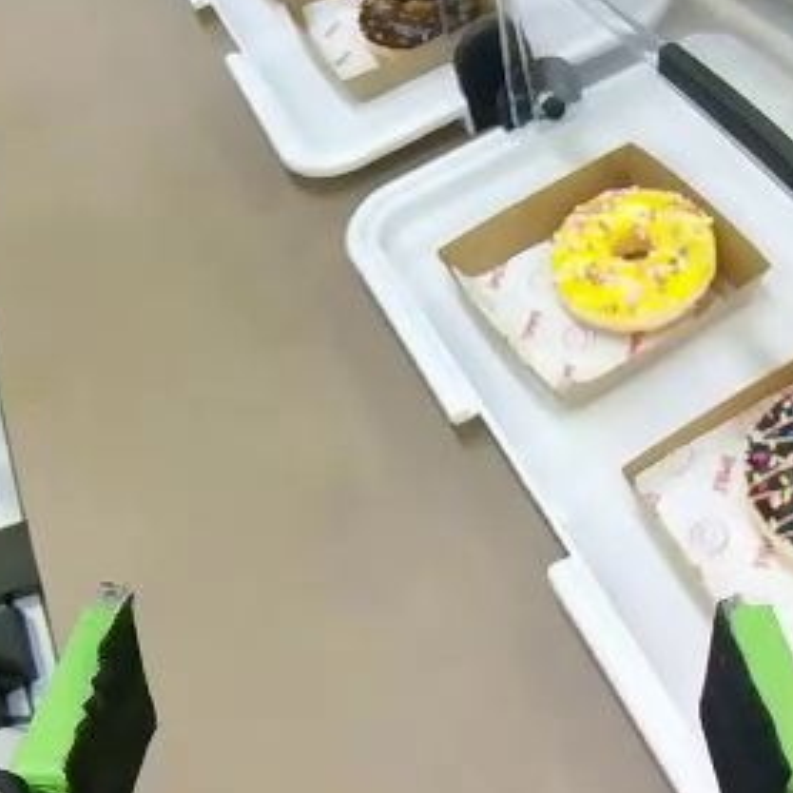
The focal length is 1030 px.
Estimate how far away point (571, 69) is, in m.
0.63
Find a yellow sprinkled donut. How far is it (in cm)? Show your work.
Pixel: (634, 252)
Edge pixels: (551, 261), (714, 261)
Apparent size = 714 - 551 = 163 px
Real size ≈ 9.1 cm
Depth = focal length × real size / apparent size = 1030 × 9.1 / 163 = 57.5 cm
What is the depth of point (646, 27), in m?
0.44
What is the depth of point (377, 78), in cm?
72.6
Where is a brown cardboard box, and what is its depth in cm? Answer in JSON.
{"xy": [577, 363], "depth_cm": 55.8}
